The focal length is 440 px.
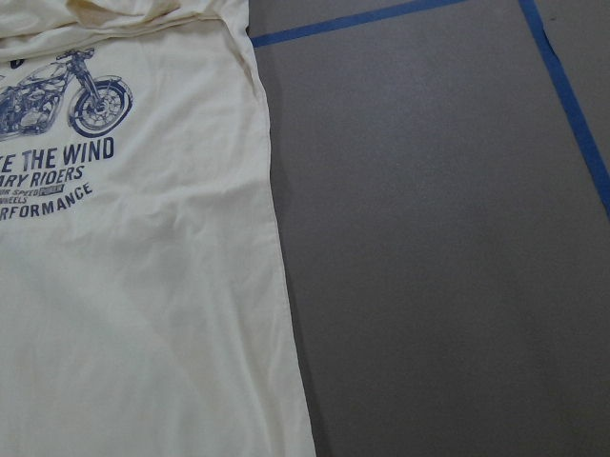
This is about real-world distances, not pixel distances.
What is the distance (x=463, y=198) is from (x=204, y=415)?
196 mm

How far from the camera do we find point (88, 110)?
335mm

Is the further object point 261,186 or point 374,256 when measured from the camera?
point 261,186

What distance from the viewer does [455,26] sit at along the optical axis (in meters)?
0.31

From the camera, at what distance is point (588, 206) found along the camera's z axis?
0.26 metres

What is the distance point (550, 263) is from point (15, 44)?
1.423ft

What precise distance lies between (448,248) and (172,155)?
0.19m

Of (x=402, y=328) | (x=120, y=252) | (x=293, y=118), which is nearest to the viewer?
(x=402, y=328)

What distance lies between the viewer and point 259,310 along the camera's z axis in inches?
10.29

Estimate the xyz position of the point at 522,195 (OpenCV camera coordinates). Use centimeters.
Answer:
(12.9, -1.9, 26.3)

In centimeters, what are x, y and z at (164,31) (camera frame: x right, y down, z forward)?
(-11.4, -15.7, 35.4)

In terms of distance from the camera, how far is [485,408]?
0.744ft

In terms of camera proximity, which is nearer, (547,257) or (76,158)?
(547,257)

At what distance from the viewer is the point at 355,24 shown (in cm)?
32.8

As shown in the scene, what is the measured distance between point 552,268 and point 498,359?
60mm

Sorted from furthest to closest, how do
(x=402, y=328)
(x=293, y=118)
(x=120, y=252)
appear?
(x=293, y=118) → (x=120, y=252) → (x=402, y=328)

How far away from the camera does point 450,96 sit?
0.29 meters

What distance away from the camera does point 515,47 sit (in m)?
0.30

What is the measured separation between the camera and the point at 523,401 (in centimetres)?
22.5

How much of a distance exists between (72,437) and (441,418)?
0.673 feet

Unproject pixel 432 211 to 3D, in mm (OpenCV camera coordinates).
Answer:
(77, -9, 268)

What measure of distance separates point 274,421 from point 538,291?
0.526 feet

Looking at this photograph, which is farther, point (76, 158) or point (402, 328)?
point (76, 158)
